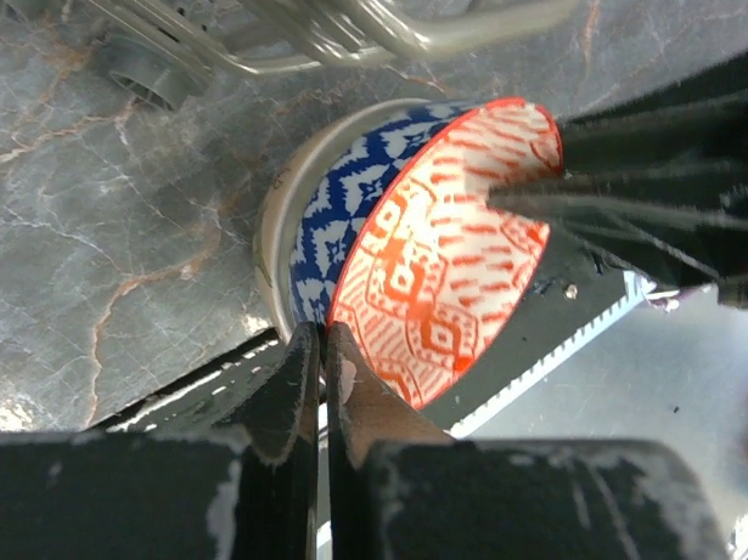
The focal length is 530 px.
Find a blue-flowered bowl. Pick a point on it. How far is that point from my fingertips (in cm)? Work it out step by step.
Where the fingertips would meet: pixel (323, 336), depth ≈ 14.9 cm
Blue-flowered bowl: pixel (363, 171), depth ≈ 14.5 cm
Ahead = object depth − fingertip depth = 14.5 − 14.9 = -0.4 cm
Right of the fingertips ≈ 1.1 cm
Down from the fingertips ≈ -4.6 cm
Distance = √(ahead² + right² + down²) = √((-0.4)² + 1.1² + (-4.6)²) = 4.7 cm
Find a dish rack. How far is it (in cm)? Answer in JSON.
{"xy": [327, 20], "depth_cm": 8.1}
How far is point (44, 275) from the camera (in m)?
0.20
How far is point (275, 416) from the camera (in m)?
0.08
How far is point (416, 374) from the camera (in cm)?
20.4
